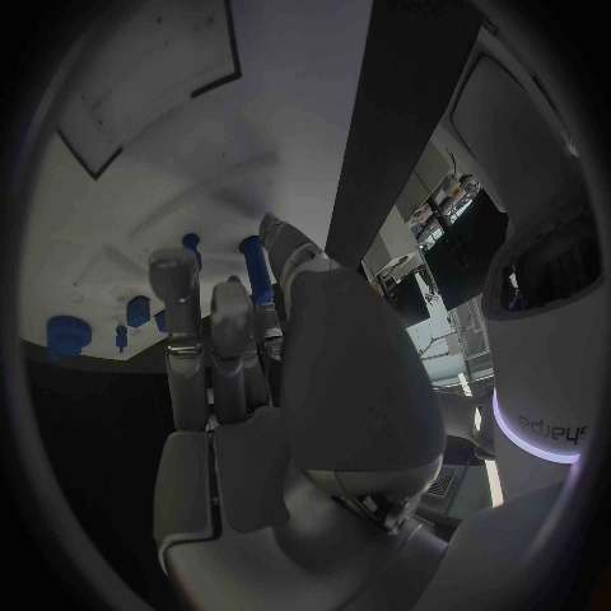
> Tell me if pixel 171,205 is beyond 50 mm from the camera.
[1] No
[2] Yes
[2] Yes
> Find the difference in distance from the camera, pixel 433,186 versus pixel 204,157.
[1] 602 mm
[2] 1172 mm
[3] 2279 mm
[1] 602 mm
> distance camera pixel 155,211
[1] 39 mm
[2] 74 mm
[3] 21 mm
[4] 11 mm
[2] 74 mm
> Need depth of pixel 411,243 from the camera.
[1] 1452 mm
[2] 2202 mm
[1] 1452 mm
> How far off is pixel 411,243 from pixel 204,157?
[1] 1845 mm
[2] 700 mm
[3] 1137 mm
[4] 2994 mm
[1] 1845 mm
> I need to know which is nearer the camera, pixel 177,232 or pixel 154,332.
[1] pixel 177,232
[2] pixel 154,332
[1] pixel 177,232
